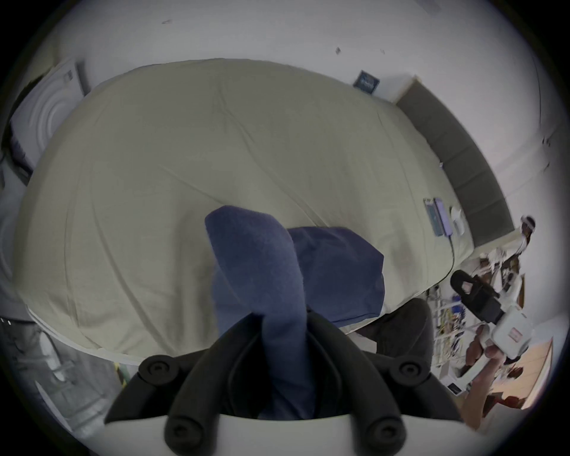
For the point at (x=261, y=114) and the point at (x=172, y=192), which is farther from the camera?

The point at (x=261, y=114)

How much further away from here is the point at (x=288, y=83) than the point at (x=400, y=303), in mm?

About 139 millimeters

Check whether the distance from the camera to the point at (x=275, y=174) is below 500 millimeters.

Yes

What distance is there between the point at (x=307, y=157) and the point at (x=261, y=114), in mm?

About 158 millimeters

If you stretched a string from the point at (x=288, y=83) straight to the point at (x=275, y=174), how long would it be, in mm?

About 399 millimeters

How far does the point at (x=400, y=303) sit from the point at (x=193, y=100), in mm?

About 667 millimeters

